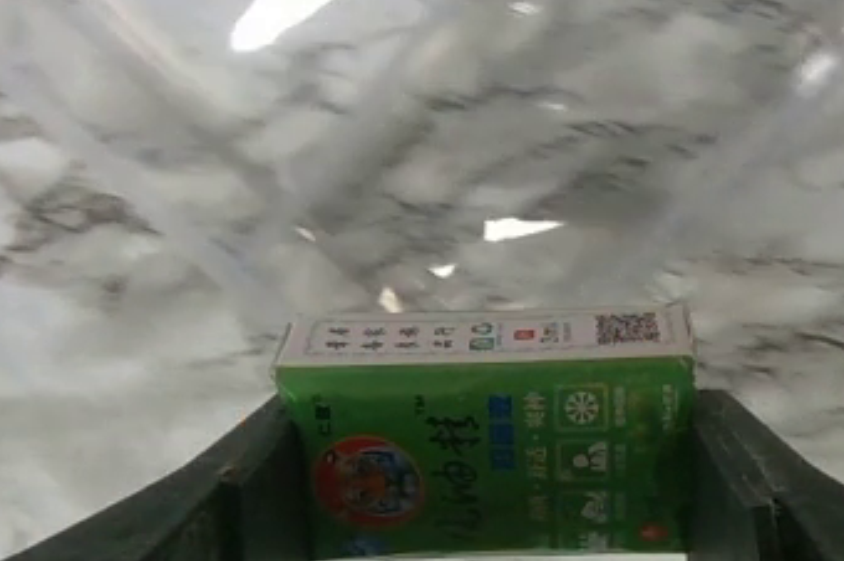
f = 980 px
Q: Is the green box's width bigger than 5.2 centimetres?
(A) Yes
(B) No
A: (B) No
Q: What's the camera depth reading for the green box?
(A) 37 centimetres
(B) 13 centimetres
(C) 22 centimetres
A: (B) 13 centimetres
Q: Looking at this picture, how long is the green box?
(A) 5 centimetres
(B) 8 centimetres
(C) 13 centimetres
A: (A) 5 centimetres
